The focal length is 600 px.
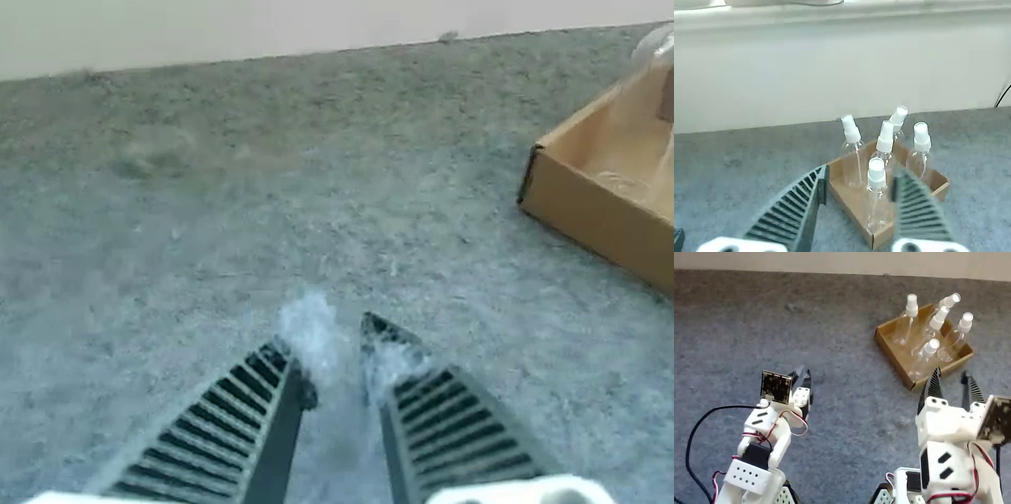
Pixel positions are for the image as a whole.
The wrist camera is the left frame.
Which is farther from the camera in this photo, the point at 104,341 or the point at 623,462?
the point at 104,341

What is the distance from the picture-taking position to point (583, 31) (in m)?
0.480

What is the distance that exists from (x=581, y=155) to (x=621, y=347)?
11.8 centimetres

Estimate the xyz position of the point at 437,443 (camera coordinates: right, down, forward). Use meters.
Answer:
(0.016, 0.030, 0.094)

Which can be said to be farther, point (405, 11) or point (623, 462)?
point (405, 11)

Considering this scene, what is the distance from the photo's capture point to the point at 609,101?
33.0 cm

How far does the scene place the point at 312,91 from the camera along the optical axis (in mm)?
404

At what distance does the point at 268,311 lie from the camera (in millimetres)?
271

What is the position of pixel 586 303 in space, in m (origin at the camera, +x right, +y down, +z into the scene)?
(0.116, 0.024, 0.281)

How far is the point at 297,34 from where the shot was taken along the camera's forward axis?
0.430m

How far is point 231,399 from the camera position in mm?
106

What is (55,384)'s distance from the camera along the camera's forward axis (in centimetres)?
24.2

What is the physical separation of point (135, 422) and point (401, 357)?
155 millimetres

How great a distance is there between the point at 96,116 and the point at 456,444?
0.346 meters

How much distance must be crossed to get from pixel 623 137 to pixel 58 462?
1.140ft

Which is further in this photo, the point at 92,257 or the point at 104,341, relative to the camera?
the point at 92,257

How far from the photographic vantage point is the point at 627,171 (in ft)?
1.139

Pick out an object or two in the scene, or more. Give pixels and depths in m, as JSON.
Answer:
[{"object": "box", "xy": [632, 233], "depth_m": 0.282}]
